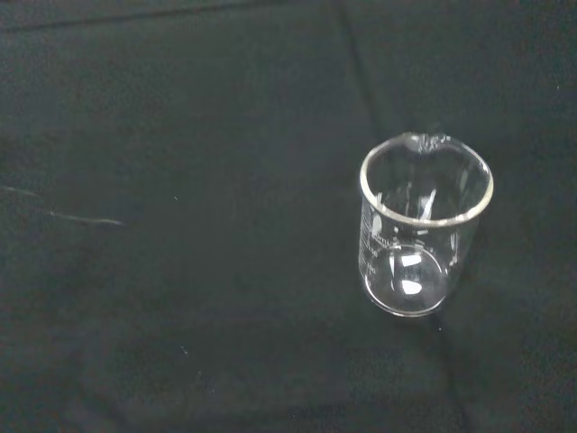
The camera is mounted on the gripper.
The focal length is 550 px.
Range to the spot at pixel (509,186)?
About 409 mm
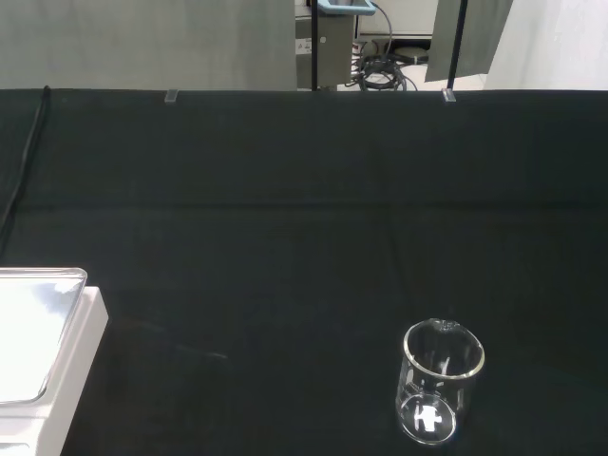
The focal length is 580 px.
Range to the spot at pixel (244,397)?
About 571 mm
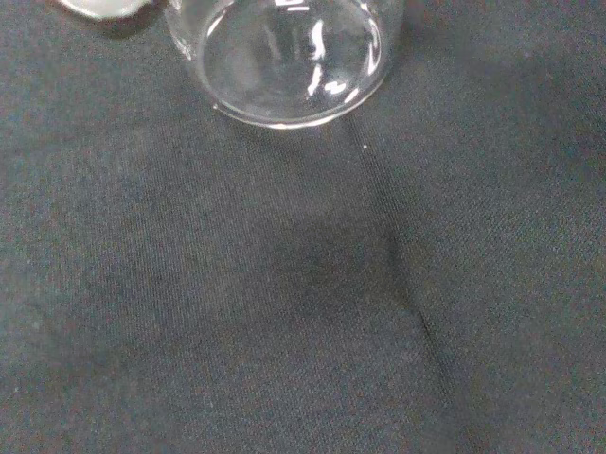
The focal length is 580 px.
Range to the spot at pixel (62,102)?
About 175 mm
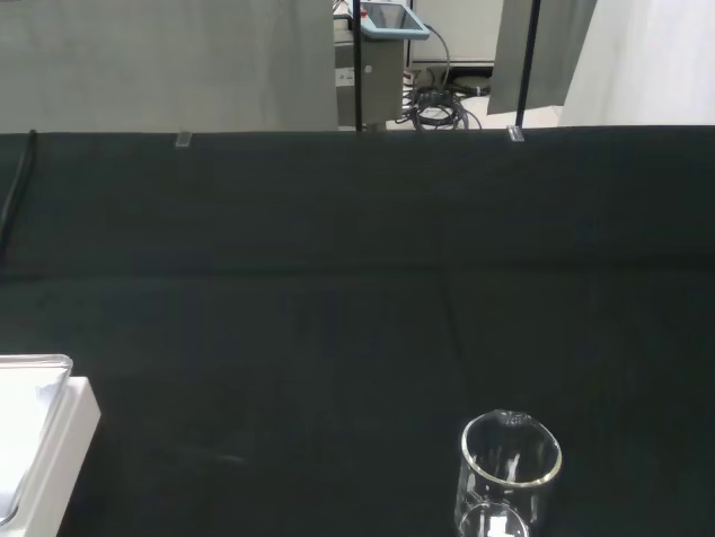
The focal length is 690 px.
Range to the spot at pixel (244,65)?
About 1620 mm
